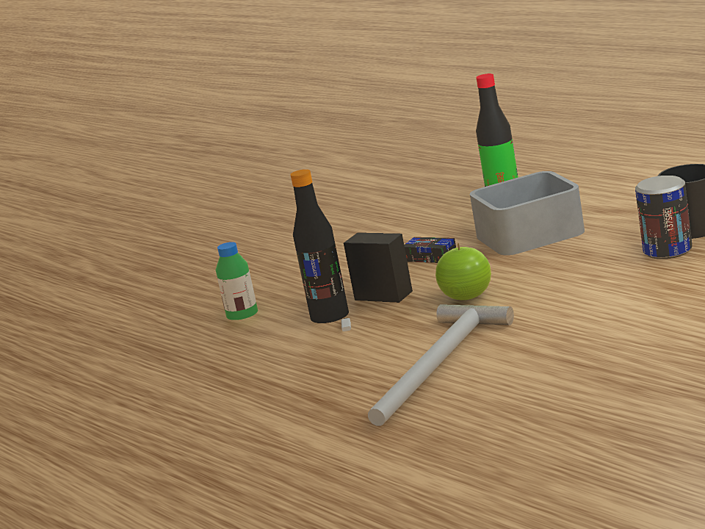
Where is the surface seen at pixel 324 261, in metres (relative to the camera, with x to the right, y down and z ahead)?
(-0.042, -0.004, 2.226)

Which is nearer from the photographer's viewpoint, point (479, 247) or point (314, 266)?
point (314, 266)

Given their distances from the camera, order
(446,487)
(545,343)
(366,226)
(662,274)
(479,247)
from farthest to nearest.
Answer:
(366,226)
(479,247)
(662,274)
(545,343)
(446,487)

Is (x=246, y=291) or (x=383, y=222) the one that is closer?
(x=246, y=291)

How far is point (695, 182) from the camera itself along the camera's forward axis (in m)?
2.271

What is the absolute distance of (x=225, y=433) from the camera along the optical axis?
1.966 metres

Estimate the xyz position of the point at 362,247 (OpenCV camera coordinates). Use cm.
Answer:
(1.5, -2.5, 227.5)

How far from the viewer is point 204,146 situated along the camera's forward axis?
11.077 ft

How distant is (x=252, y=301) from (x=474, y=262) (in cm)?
36.9

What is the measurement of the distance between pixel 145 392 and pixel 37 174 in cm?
140.5

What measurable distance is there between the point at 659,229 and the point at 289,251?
2.217 ft

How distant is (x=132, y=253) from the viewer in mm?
2746

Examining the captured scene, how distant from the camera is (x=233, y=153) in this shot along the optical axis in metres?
3.276

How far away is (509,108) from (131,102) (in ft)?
3.890

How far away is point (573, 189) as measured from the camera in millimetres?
2383

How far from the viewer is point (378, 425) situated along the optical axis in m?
1.900

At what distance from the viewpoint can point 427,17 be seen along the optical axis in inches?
168.28
